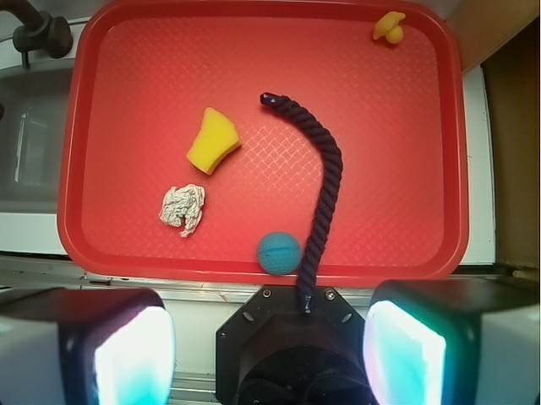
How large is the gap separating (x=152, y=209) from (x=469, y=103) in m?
0.366

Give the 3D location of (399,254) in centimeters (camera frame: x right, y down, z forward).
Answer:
(14.4, 4.8, 27.7)

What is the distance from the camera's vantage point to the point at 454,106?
0.898ft

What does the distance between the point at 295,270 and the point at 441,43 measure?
291 mm

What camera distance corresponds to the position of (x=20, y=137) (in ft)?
1.010

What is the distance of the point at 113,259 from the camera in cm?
28.4

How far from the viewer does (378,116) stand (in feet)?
0.945

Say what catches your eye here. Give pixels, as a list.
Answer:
- blue rope (325, 180)

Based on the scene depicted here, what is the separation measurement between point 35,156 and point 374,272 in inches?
15.52

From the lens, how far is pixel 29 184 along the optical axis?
30.4 cm

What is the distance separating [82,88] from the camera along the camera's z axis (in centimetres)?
29.4

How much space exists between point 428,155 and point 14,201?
1.524 feet

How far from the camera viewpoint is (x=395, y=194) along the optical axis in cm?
28.2

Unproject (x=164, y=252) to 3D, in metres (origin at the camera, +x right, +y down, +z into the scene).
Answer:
(-0.096, 0.048, 0.287)

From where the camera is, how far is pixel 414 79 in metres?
0.289
